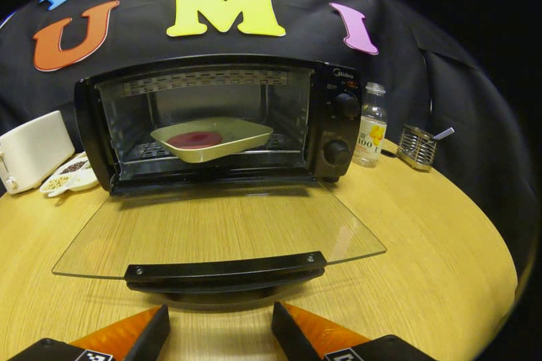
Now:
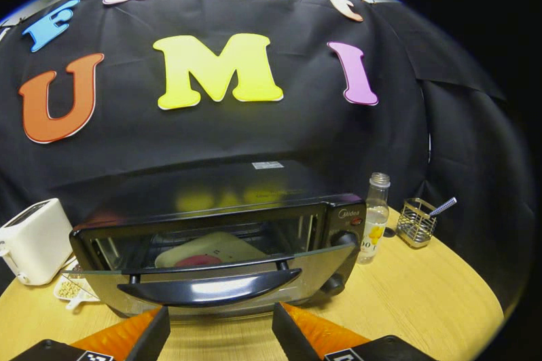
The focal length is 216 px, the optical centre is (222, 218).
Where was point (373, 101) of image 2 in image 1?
[373, 51]
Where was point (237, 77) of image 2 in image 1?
[242, 16]
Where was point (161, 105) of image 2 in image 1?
[169, 33]
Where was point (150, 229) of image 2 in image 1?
[159, 65]
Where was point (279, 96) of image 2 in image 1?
[281, 32]
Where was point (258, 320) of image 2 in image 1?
[259, 196]
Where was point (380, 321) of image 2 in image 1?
[391, 210]
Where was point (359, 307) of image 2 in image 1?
[366, 195]
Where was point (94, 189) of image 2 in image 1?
hidden
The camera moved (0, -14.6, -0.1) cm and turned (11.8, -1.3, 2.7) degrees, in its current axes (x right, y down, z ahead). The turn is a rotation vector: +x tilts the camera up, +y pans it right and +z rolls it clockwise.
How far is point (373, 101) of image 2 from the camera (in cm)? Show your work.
In image 1: (373, 51)
Lens distortion: too large to triangulate
Depth by eye ≈ 49.6 cm
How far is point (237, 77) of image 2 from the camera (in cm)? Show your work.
In image 1: (242, 16)
Lens distortion: too large to triangulate
Depth by eye ≈ 47.3 cm
